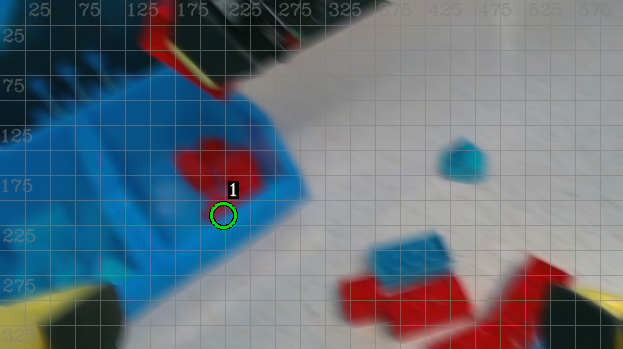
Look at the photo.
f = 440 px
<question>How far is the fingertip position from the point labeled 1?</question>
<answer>12.9 inches</answer>
